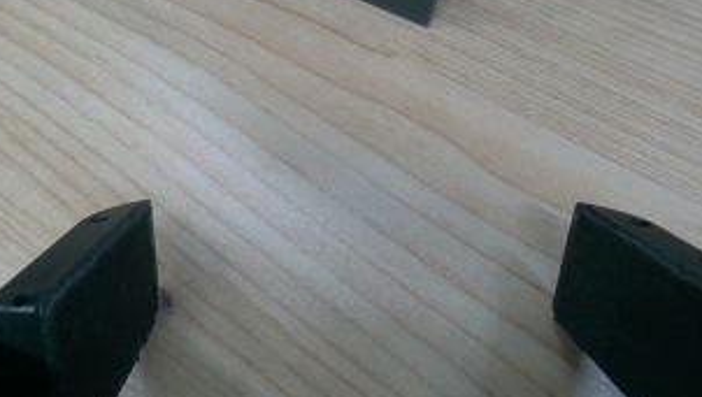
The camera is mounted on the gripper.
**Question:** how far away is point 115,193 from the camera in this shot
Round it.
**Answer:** 11 cm

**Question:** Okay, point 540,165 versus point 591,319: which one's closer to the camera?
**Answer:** Point 591,319

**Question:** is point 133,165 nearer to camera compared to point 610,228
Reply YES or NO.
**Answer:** NO

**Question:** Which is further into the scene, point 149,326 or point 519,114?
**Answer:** Point 519,114

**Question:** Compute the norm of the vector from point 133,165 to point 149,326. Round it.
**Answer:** 4 cm

